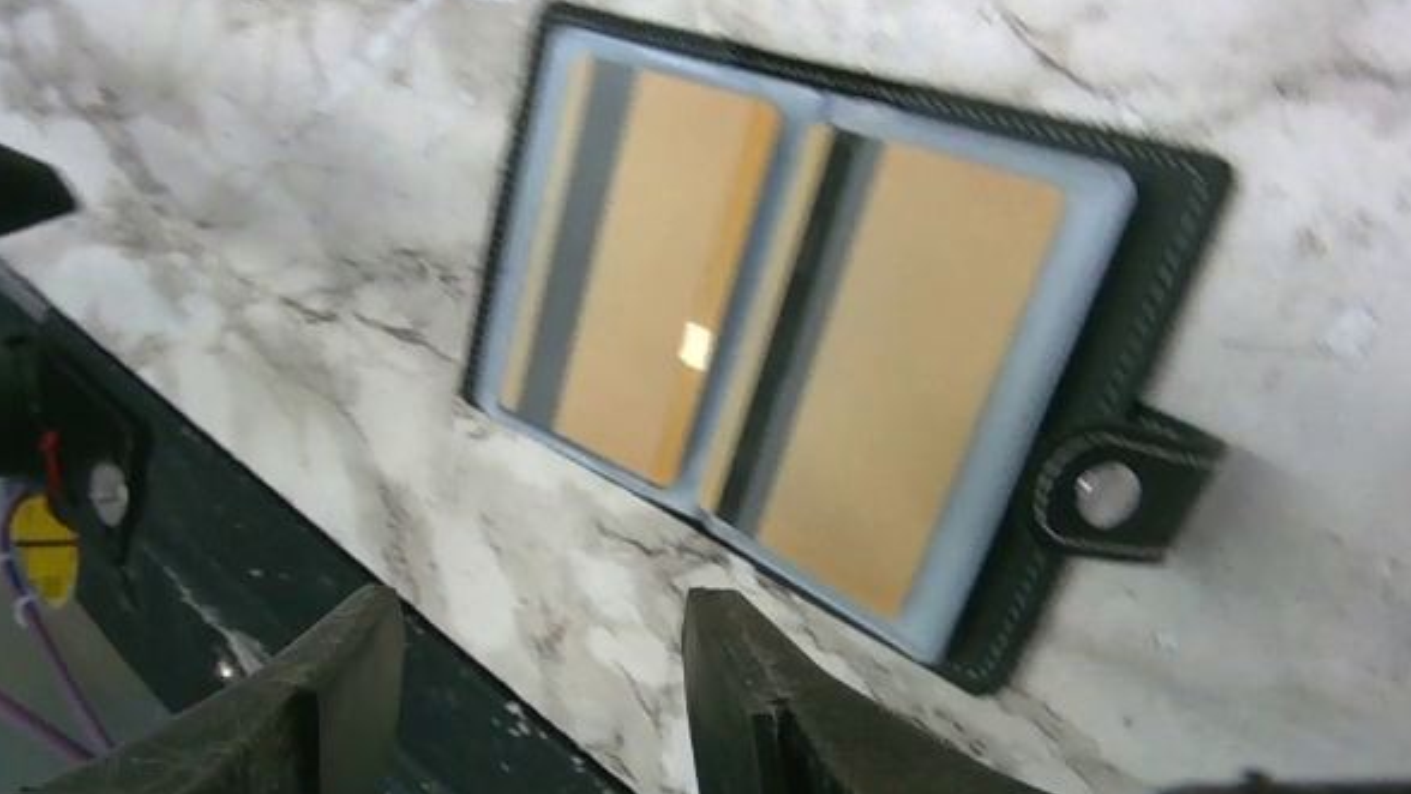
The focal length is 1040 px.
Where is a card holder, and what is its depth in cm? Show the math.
Location: (836, 272)
Edges: (796, 586), (915, 87)
Size in pixels = sqrt((915 - 796)**2 + (586 - 87)**2) = 513 px
Actual size ~ 10.1 cm
Depth = focal length * actual size / size in pixels = 1040 * 10.1 / 513 = 20.5 cm
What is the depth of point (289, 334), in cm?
34.9
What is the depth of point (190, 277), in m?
0.388
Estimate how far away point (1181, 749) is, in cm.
18.3
